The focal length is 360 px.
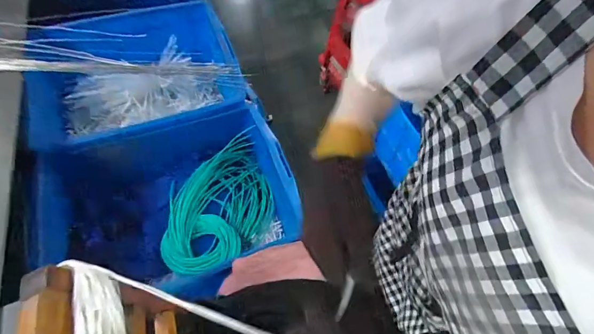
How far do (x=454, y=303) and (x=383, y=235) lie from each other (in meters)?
0.48

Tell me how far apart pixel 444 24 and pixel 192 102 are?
1.08 metres

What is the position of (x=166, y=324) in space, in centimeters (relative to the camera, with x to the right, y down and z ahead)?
(-21.4, 25.9, 59.2)

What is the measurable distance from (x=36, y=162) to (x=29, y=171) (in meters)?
0.02

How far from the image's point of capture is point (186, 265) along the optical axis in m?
0.86

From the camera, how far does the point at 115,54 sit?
3.044 feet

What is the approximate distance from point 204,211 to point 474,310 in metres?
0.78

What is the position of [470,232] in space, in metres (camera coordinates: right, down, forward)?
(0.127, 0.048, 0.263)

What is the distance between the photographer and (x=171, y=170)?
0.99m

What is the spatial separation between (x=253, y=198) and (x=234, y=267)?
1.089ft

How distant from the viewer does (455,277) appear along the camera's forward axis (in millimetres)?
290

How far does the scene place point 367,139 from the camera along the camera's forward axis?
15.72 inches

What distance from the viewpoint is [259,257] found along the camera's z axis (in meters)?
0.73

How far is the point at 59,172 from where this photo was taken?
0.85 meters

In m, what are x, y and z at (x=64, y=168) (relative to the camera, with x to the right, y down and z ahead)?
(-0.554, 0.003, 0.858)

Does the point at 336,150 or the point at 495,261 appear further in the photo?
the point at 336,150

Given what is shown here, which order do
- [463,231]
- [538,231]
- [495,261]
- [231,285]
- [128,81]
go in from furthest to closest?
[128,81], [231,285], [463,231], [495,261], [538,231]

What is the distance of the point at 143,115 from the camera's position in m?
1.13

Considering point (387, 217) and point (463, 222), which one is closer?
point (463, 222)

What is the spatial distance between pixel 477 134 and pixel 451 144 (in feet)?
0.10

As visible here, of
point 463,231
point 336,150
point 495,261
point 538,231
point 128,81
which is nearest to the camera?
point 538,231

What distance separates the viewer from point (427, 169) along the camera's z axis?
31.0 cm

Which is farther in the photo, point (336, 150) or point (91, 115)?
point (91, 115)
